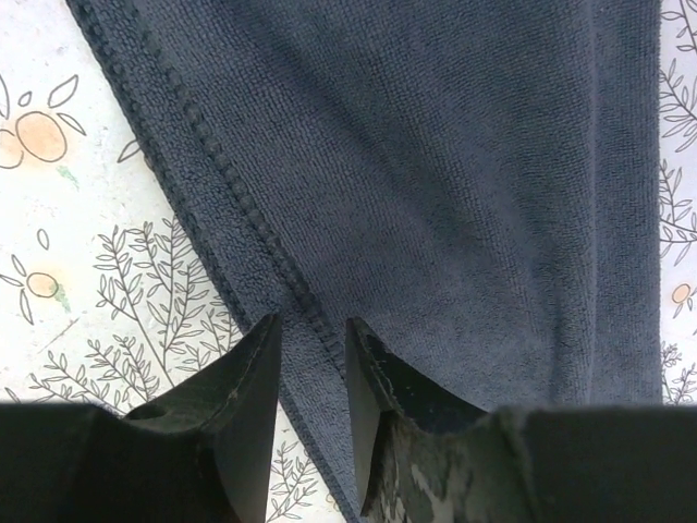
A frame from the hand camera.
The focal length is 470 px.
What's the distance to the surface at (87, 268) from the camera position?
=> 13.3 cm
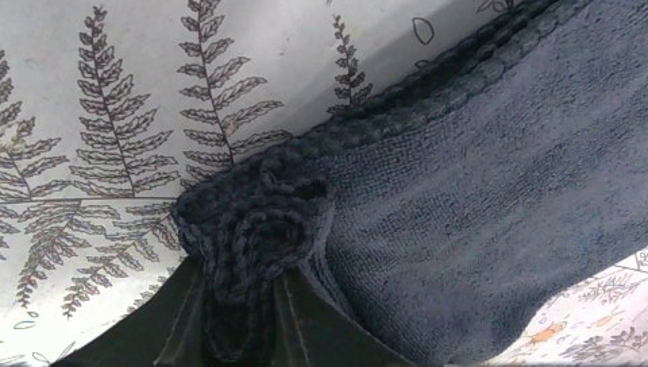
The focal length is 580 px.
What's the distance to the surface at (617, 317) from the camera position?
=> 34.4 cm
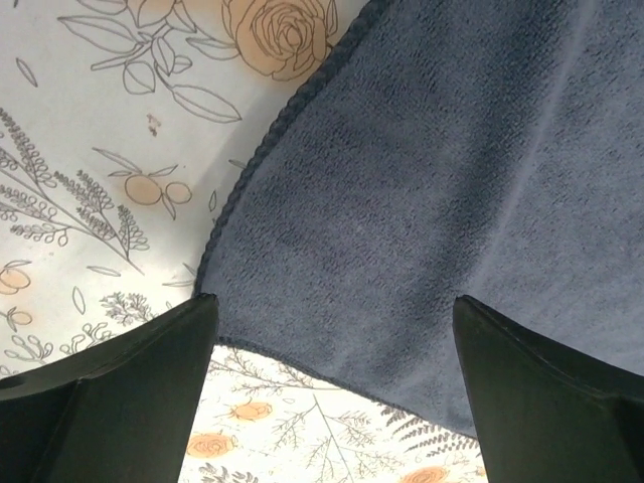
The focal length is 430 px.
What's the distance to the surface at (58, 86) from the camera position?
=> 12.0 cm
